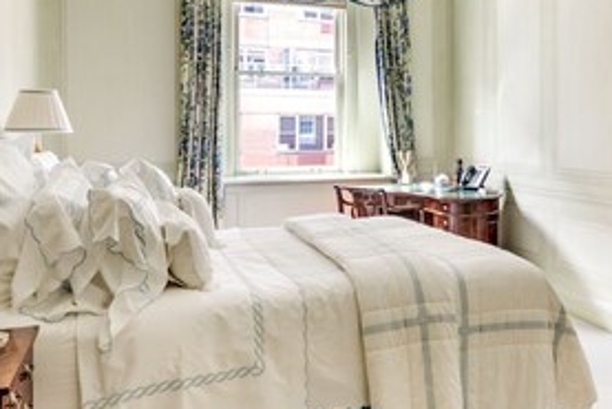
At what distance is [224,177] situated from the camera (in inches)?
223

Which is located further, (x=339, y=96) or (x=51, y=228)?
(x=339, y=96)

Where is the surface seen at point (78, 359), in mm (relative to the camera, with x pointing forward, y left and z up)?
(2154, 611, -424)

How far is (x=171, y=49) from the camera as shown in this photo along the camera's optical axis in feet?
17.9

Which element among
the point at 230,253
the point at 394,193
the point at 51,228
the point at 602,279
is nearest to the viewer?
the point at 51,228

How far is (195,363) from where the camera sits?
223cm

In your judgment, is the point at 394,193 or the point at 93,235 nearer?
the point at 93,235

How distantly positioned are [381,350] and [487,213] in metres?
2.81

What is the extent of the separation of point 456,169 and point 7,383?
4651 millimetres

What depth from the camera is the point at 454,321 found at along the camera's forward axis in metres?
2.39

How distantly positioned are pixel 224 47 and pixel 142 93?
2.40ft

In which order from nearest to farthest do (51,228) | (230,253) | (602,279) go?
(51,228)
(230,253)
(602,279)

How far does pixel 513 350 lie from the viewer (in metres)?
2.45

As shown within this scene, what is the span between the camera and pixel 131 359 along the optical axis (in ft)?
7.14

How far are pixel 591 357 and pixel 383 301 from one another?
6.02ft

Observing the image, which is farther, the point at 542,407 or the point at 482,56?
the point at 482,56

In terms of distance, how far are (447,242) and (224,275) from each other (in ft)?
3.17

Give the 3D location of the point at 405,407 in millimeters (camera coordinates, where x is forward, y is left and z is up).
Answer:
(2317, -353, -680)

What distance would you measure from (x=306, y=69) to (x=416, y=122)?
3.58ft

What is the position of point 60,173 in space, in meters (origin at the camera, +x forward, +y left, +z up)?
(2.86, 0.91, 0.14)

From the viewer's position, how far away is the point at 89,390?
2.15 m

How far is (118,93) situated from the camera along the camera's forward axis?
541 cm

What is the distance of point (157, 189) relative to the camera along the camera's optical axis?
299cm
